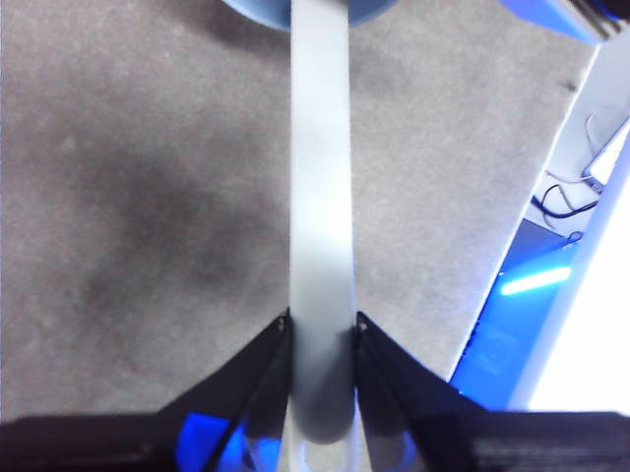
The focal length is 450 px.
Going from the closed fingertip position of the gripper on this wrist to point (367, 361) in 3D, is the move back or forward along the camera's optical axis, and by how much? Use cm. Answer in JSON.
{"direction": "back", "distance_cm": 2.9}

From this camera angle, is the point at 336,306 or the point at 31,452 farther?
the point at 336,306

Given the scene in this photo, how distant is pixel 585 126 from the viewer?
45.86 inches

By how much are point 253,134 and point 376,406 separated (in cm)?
19.0

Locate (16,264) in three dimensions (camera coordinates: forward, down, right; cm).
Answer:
(24.6, 1.5, -16.8)

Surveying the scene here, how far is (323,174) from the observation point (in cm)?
12.1

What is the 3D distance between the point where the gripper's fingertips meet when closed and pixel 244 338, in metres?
0.115

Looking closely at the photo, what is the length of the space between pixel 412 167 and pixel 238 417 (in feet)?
0.644

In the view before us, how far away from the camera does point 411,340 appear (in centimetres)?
23.5

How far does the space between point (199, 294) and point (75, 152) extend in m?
0.109

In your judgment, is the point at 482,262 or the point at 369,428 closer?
the point at 369,428

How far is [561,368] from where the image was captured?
9.40 inches

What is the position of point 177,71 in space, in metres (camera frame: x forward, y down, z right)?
(0.261, -0.096, -0.084)

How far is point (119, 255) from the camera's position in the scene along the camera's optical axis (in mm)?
245

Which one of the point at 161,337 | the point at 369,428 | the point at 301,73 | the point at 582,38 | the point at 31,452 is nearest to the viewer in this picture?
the point at 31,452

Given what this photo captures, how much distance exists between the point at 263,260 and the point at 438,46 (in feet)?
0.520

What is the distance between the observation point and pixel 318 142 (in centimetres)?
12.3

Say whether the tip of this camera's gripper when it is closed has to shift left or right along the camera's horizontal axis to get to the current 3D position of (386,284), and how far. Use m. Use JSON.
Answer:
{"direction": "right", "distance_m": 0.034}

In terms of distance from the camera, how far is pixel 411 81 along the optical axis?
0.841ft

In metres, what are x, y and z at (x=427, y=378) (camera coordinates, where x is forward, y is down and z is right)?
(0.091, 0.029, 0.021)

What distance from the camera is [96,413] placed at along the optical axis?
9.17 inches

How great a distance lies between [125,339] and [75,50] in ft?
0.566

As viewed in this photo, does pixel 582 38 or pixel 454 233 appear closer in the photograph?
pixel 582 38

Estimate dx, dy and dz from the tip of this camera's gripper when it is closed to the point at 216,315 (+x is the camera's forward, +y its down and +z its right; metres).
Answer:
(0.106, 0.015, -0.057)

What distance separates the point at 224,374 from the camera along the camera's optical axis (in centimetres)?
9.3

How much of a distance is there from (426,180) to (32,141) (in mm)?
225

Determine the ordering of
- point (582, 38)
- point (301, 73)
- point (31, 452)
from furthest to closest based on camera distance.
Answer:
1. point (582, 38)
2. point (301, 73)
3. point (31, 452)
